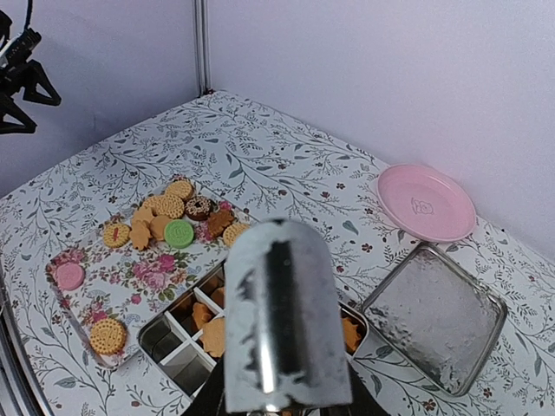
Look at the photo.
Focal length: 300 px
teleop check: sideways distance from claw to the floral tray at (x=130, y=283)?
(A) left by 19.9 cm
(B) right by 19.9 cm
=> A
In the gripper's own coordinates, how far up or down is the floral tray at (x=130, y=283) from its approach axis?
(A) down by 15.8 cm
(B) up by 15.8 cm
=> A
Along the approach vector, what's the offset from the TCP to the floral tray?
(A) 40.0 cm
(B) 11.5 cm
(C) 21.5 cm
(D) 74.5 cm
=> C
